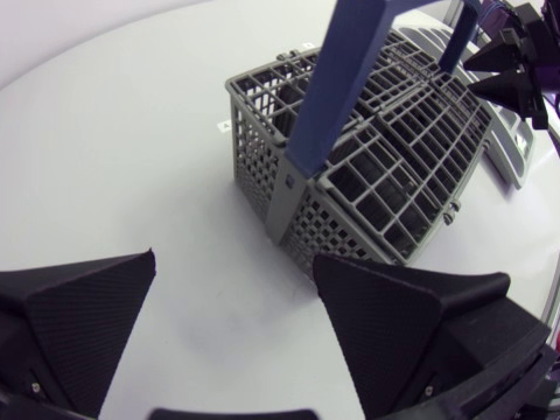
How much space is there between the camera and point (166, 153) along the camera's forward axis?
256 millimetres

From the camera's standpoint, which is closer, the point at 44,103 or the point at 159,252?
the point at 159,252

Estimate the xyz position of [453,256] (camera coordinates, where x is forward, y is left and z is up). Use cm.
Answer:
(25.8, -20.5, -5.6)

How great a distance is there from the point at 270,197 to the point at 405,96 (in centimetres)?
12.8

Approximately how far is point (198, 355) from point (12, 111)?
48.2 centimetres

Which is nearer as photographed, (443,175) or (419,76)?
(443,175)

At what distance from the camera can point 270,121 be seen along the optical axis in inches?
5.70

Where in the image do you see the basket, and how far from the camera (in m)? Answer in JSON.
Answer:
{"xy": [372, 153], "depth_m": 0.140}

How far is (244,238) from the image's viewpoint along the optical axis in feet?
0.764

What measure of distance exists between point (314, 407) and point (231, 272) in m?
0.145

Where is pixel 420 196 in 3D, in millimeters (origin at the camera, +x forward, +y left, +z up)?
(135, -80, 6)

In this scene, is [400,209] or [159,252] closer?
[400,209]

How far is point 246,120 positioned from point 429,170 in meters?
0.117

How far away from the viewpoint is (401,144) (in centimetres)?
14.8

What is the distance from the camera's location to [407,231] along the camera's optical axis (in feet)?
0.409

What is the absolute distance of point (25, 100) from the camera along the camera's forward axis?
0.260 metres

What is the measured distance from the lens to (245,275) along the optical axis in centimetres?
22.0

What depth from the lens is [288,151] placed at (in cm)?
13.1
